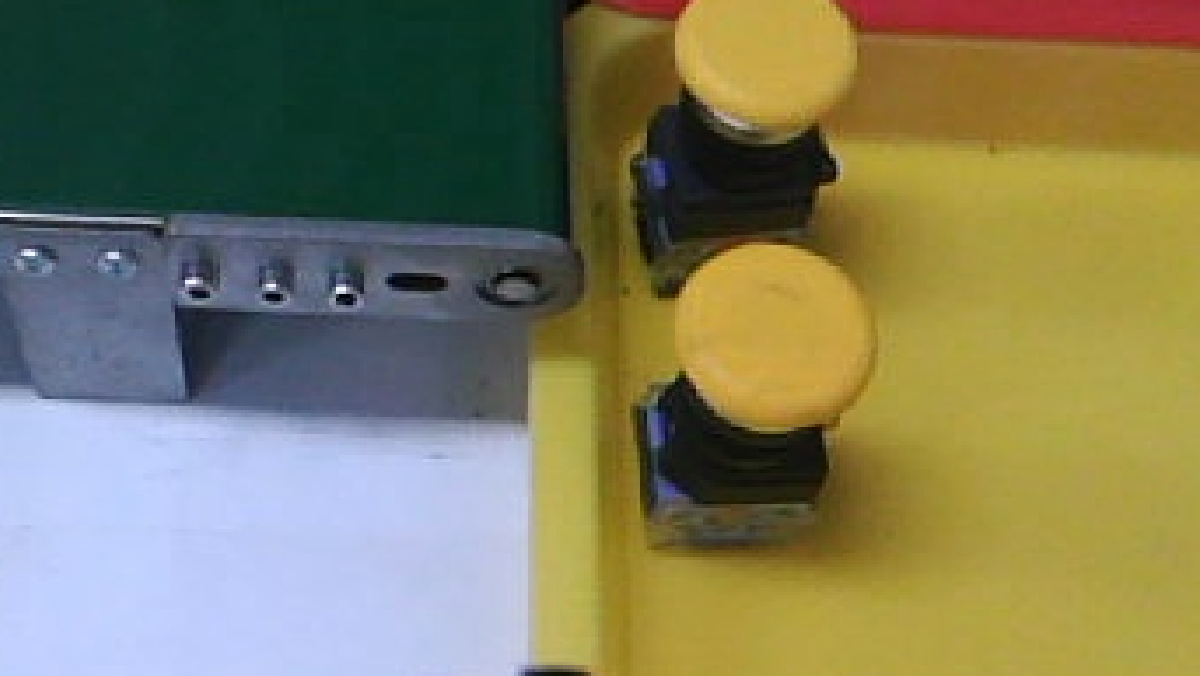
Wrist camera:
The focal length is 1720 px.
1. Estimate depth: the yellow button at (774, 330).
31 centimetres.
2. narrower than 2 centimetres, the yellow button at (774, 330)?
No.
